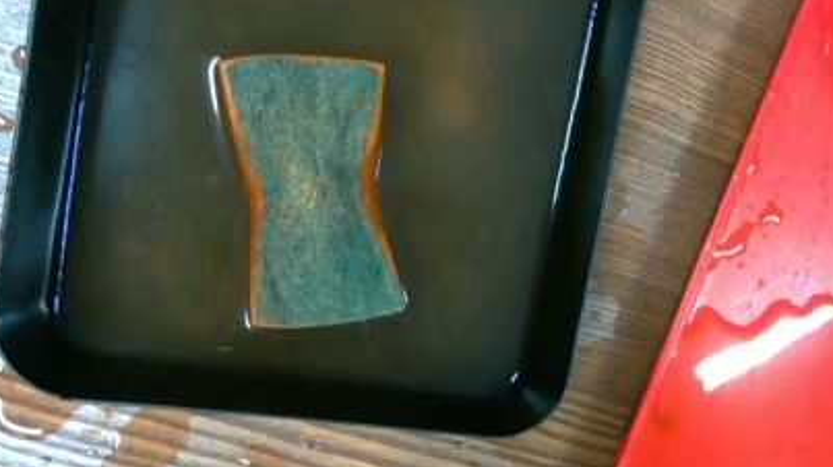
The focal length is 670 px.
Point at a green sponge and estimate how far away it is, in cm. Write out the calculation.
Pixel: (300, 100)
Edges: (300, 56), (325, 326)
Size in the image = sqrt((325 - 300)^2 + (326 - 56)^2) = 271 px
Physical size: about 9.0 cm
Distance = focal length * physical size / size in the image = 670 * 9.0 / 271 = 22.3 cm
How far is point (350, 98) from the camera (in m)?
0.23
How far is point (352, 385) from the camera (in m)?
0.26
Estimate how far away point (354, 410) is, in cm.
24.3
